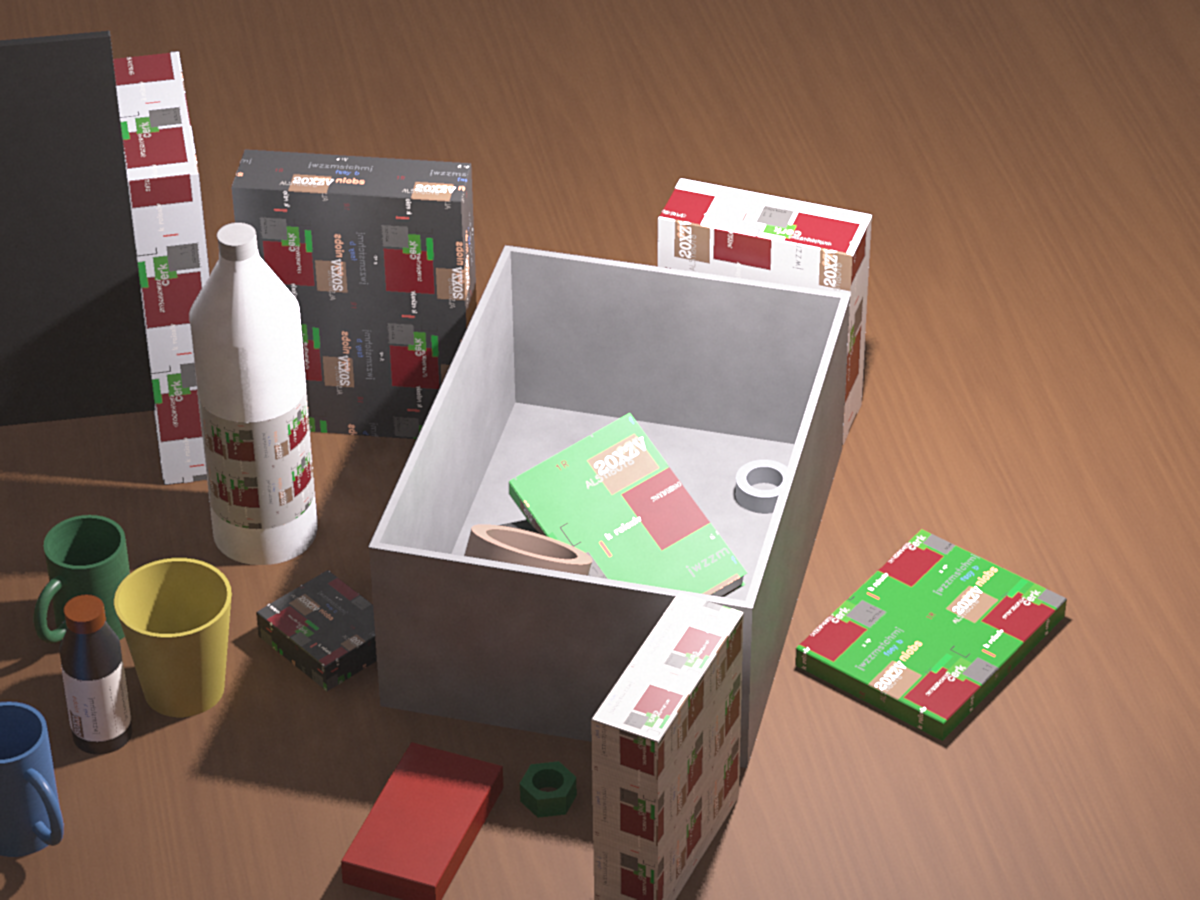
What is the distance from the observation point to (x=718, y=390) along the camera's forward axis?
112.98 inches

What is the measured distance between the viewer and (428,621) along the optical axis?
2.57 meters

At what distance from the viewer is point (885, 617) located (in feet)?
8.82

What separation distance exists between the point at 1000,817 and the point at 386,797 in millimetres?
472

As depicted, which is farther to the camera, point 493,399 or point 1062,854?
point 493,399

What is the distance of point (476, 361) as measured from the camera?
2.77 meters

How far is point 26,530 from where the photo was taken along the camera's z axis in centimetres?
281.3

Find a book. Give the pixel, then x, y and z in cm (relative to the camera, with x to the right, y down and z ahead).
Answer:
(627, 514), at (2.3, 5.3, 271.0)

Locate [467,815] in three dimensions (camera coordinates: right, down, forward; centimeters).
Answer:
(-10.1, 27.8, 251.6)

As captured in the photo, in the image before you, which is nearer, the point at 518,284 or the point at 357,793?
the point at 357,793

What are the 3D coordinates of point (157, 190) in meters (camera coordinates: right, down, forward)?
(-0.356, -0.209, 2.662)

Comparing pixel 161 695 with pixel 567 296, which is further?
pixel 567 296

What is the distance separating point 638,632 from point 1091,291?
29.13 inches

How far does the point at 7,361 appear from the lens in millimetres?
2678

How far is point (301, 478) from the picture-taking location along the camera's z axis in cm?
274.2

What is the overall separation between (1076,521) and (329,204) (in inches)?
27.00

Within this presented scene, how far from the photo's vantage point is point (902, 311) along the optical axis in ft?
9.96

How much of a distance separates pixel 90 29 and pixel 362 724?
1.08m
